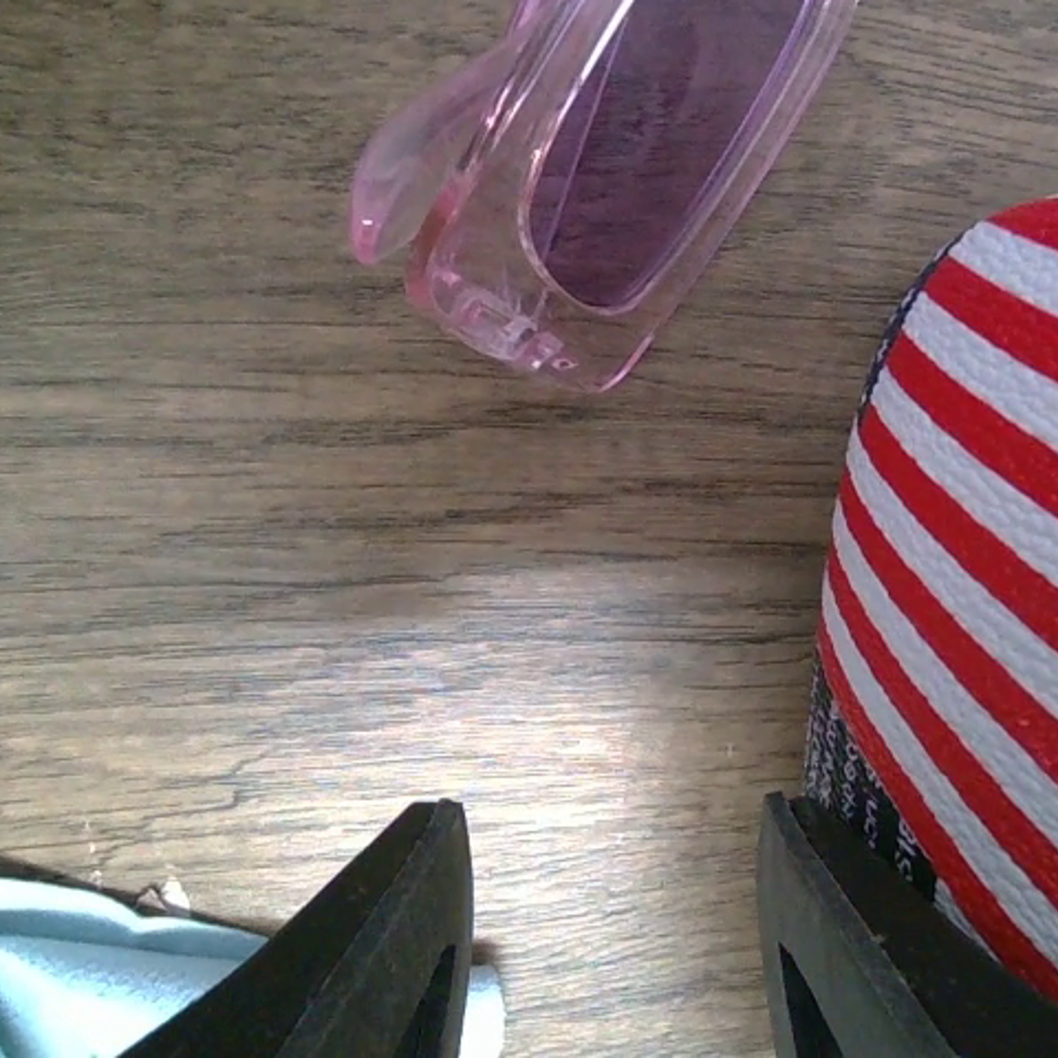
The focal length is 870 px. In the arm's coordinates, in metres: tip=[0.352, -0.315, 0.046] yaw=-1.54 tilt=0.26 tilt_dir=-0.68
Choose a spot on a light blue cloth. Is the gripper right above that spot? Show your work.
Light blue cloth: pixel (12, 968)
Going straight down, the gripper lands at: (572, 711)
Error right in the image ≈ -0.080 m
Error up in the image ≈ -0.030 m
Image right, in the arm's axes = (cos(yaw), sin(yaw)) = (cos(-1.54), sin(-1.54)) = (0.031, -1.000)
Image up, in the arm's axes = (-sin(yaw), cos(yaw)) = (1.000, 0.031)
Move = error right · image right + error up · image up = -0.080 · (0.031, -1.000) + (-0.030) · (1.000, 0.031) = (-0.032, 0.079) m
New position = tip + move = (0.352, -0.315) + (-0.032, 0.079) = (0.320, -0.236) m
Length of the move = √((-0.032)² + 0.079²) = 0.085 m
Lined up (within 0.02 m)? 0.085 ≥ 0.02, so no
